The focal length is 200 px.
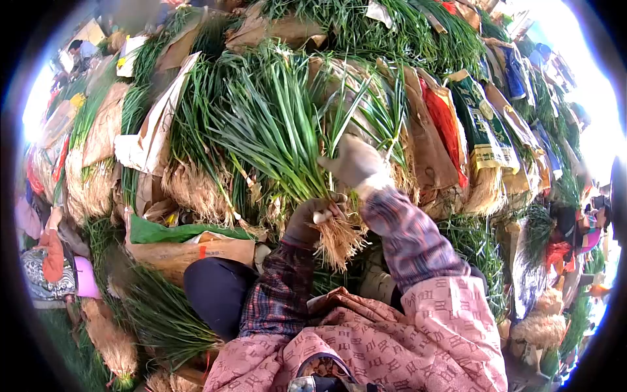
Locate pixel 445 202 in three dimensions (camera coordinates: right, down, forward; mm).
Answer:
(424, 20, 588)

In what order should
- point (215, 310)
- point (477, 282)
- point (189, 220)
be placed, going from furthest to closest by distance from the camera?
point (189, 220), point (215, 310), point (477, 282)

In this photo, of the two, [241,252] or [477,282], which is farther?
[241,252]

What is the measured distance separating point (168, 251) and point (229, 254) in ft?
0.74

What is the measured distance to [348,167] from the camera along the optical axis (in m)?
0.36

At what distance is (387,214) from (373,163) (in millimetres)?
98

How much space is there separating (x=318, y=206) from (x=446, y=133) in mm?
483

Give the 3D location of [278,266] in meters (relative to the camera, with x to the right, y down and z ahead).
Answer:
(-0.080, 0.133, 0.362)

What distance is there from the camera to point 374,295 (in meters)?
0.60

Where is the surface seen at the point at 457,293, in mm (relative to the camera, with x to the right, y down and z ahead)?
(198, 140, 215)

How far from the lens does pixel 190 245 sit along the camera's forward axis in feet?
1.72

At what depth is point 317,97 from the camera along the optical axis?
0.51 meters

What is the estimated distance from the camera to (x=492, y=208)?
0.55 metres

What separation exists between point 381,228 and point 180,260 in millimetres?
648

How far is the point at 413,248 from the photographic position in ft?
0.95

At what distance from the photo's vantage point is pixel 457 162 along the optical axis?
494 millimetres

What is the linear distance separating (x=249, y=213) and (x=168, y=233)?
280 millimetres

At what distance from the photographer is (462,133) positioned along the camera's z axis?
486mm

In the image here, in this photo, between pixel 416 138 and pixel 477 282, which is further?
pixel 416 138

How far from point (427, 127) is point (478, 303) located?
0.55 meters

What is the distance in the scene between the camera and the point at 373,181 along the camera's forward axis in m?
0.33

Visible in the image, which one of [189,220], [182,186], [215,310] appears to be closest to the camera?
[215,310]

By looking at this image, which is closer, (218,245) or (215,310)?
(215,310)
